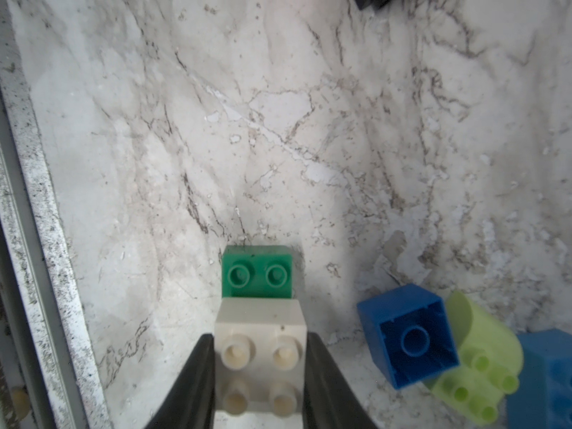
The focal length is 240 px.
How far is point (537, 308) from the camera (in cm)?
13.4
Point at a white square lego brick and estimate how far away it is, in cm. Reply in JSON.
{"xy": [259, 331], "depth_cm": 8.0}
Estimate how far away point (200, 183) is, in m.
0.123
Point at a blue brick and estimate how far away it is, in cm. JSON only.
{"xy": [405, 322], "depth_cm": 11.2}
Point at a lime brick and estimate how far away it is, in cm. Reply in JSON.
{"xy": [474, 386], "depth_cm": 11.1}
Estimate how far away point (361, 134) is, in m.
0.125
